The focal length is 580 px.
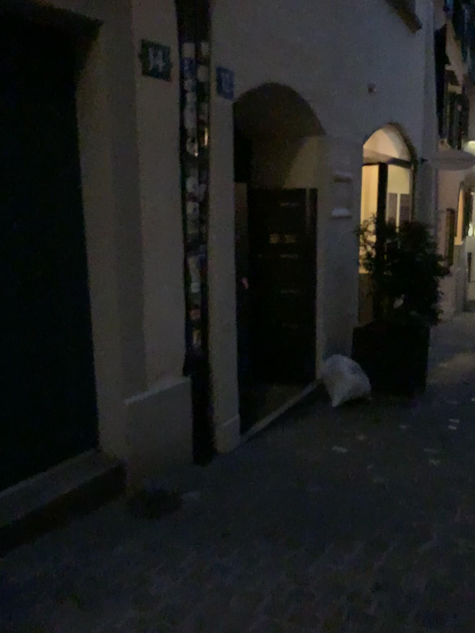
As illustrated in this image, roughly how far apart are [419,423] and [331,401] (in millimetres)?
768

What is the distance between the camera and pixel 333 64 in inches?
183

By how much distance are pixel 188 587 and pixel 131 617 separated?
248mm

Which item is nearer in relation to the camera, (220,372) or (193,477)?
(193,477)

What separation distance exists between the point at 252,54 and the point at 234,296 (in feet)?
4.93

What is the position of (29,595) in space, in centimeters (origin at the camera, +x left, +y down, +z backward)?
(74, 100, -206)

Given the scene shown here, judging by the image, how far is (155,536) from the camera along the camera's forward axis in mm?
2511

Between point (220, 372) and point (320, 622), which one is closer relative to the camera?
point (320, 622)

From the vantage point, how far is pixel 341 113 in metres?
4.91

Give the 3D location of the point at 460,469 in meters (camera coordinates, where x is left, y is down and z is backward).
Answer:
(-1.36, 0.93, -3.52)

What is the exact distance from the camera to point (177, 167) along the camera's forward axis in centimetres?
300

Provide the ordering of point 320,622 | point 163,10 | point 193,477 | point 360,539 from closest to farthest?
point 320,622 → point 360,539 → point 163,10 → point 193,477

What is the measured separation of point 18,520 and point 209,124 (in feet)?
7.21

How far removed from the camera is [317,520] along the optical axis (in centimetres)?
274

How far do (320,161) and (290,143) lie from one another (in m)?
0.30

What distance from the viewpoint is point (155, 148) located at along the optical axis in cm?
286

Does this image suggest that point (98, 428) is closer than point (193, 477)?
Yes

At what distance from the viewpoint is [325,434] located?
411cm

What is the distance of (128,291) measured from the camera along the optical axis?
9.16 feet

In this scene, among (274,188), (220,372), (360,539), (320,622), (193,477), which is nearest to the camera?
(320,622)

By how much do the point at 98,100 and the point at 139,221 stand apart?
570 mm

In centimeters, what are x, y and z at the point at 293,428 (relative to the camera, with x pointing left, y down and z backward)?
(-41, 82, -421)

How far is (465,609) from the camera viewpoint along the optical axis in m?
2.11
